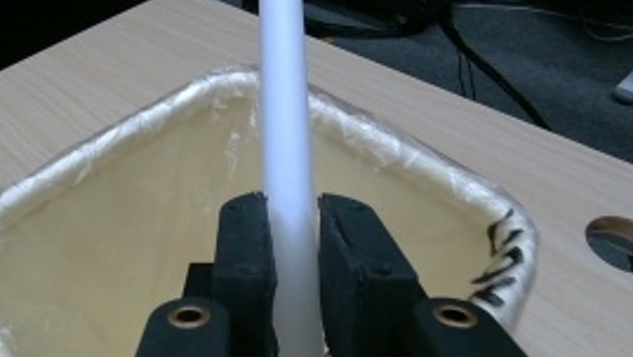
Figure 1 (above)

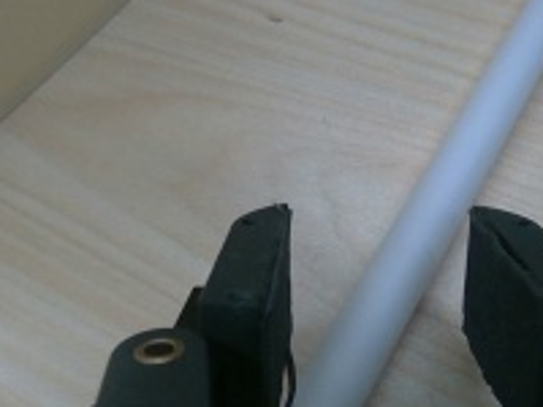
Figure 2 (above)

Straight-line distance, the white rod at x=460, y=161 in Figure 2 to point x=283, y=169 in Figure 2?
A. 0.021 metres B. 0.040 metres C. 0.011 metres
B.

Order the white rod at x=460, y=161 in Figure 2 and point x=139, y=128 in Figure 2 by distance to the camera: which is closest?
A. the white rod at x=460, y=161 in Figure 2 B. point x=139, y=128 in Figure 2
A.

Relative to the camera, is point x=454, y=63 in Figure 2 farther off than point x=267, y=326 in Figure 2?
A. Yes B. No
A.

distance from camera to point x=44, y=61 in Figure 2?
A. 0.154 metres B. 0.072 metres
A.

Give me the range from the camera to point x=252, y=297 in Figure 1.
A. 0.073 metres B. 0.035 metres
A.

